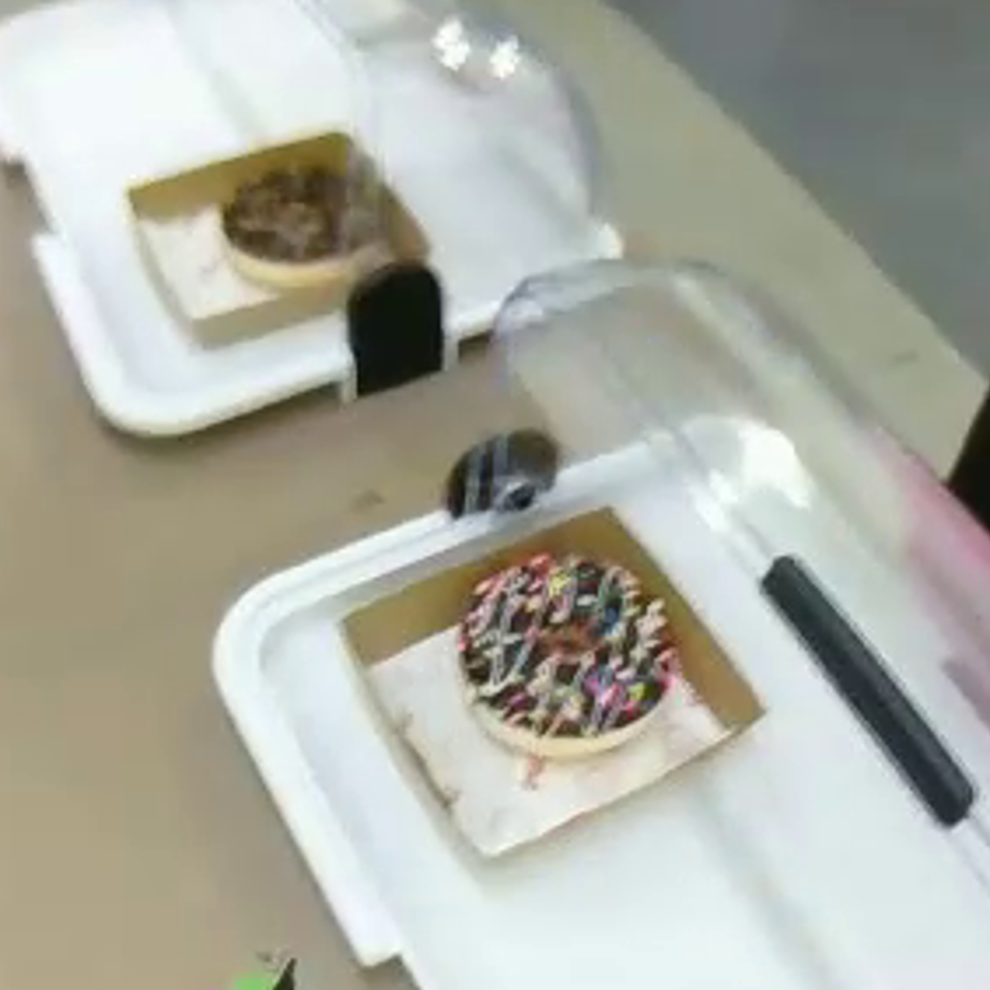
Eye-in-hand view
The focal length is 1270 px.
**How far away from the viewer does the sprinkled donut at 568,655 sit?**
Looks like 0.534 m.

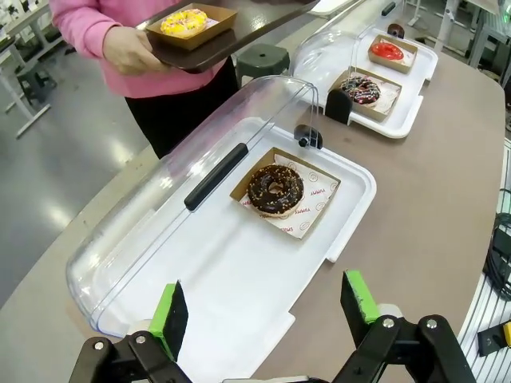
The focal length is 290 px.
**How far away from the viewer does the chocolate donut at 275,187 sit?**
Looks like 0.483 m.

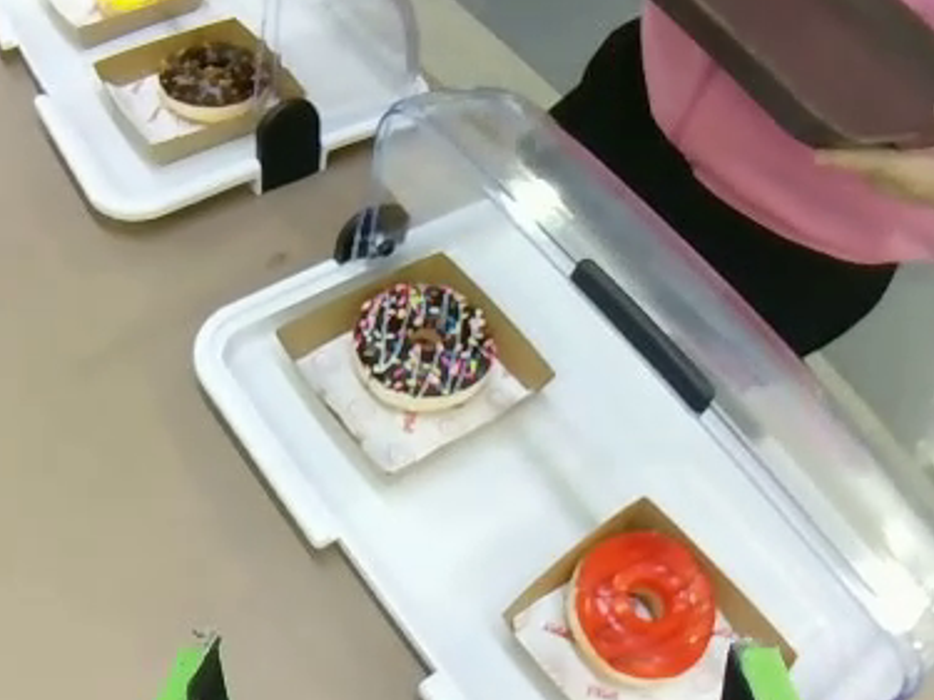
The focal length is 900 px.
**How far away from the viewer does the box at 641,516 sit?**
Looks like 0.555 m.

